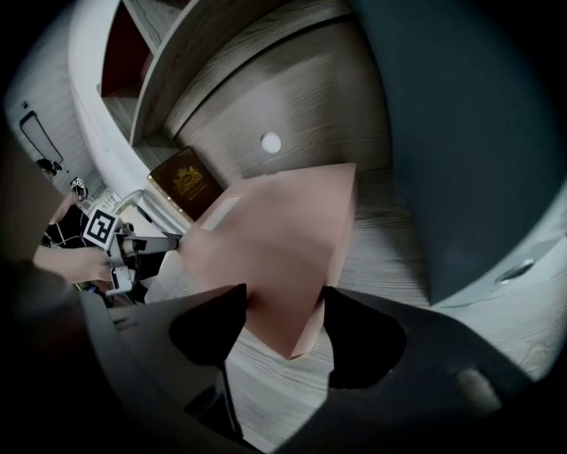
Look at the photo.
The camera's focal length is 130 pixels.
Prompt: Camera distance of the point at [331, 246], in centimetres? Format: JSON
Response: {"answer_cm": 10.2}

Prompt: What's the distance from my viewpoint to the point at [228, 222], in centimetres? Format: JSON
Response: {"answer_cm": 16.2}

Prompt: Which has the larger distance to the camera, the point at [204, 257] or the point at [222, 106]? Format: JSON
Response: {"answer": "point at [222, 106]"}

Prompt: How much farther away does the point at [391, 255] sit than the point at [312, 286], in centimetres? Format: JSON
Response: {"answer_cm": 3.7}

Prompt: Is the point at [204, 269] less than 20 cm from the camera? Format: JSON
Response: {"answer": true}

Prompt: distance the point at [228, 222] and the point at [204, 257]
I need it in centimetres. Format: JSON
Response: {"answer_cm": 5.2}

